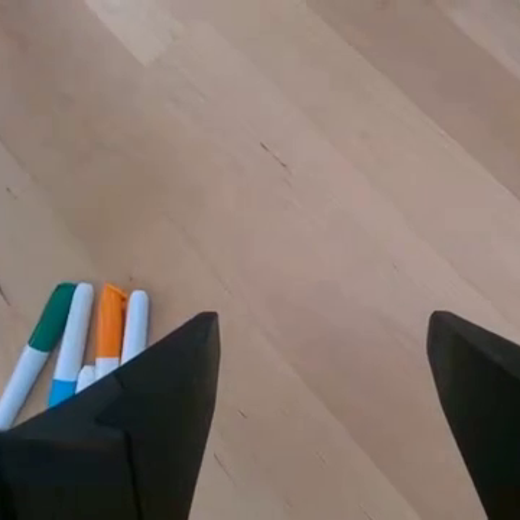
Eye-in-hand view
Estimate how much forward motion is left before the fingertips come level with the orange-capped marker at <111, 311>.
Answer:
The orange-capped marker at <111, 311> is 12.1 cm ahead.
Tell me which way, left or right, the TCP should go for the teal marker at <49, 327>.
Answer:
Left for the teal marker at <49, 327>.
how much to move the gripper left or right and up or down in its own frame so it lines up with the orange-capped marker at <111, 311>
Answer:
The in-plane displacement from the gripper axis to the orange-capped marker at <111, 311> amounts to 9.8 cm to the left and 5.4 cm down.
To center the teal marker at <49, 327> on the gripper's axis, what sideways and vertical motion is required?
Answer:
To line the gripper up with the teal marker at <49, 327> in its own frame, it should move 13.1 cm to the left and 6.3 cm down.
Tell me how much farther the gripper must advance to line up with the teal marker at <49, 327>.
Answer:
Roughly 12.0 cm ahead of the tips.
